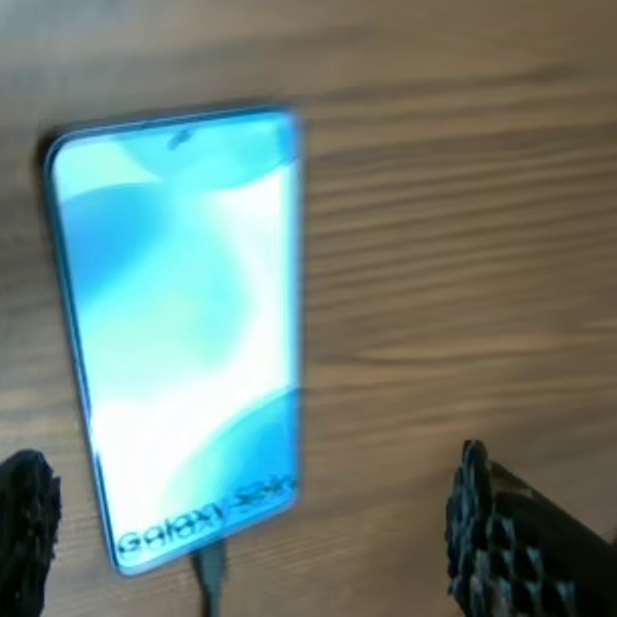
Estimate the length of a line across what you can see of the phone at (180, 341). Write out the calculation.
Real size ~ 7.7 cm
Edge pixels: (74, 353), (300, 329)
Size in the image = sqrt((300 - 74)**2 + (353 - 329)**2) = 227 px
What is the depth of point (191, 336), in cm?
20.9
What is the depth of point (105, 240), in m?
0.18
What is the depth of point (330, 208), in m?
0.23
